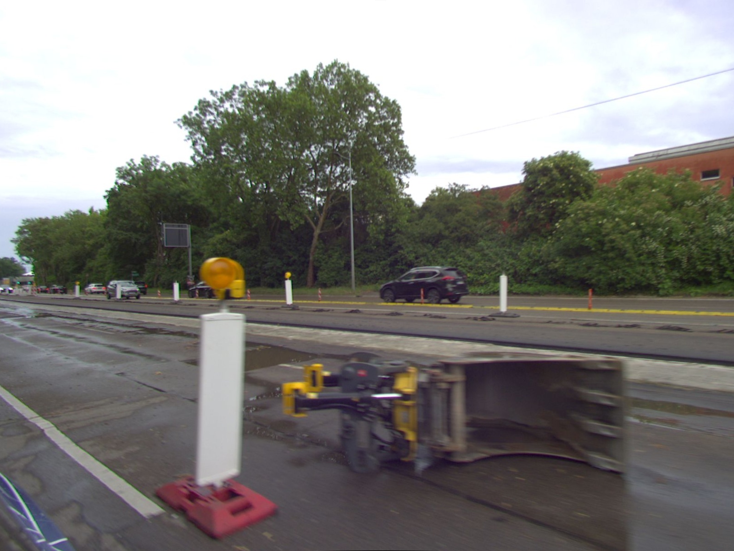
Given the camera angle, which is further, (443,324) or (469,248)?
(469,248)

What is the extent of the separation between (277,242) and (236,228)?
13.9 meters

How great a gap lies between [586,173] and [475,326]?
19886mm

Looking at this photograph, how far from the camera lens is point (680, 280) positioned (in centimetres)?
2025

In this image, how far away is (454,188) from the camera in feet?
107

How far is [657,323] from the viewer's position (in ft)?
37.0

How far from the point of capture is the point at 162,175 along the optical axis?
58777mm

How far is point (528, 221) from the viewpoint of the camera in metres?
27.4

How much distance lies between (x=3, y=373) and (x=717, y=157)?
3238 centimetres

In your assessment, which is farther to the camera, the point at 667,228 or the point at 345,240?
the point at 345,240

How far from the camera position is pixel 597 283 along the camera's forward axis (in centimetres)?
2150

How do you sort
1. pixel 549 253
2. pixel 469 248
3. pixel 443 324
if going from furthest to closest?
1. pixel 469 248
2. pixel 549 253
3. pixel 443 324

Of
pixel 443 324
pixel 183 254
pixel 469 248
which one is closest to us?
pixel 443 324

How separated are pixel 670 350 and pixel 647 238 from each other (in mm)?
15312

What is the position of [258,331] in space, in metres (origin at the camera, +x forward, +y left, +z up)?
(13.98, 3.27, -1.66)

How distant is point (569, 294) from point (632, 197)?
18.6ft

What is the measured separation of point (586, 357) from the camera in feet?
25.6

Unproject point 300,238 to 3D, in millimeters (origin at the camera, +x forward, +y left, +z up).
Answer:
(40654, 5884, 3208)

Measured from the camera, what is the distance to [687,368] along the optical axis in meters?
6.66

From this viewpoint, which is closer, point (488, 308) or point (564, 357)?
point (564, 357)

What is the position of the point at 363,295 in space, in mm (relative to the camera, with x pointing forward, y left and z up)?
(32357, 265, -1346)

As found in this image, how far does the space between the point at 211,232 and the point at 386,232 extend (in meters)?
28.2

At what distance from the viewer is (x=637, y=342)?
8500 millimetres
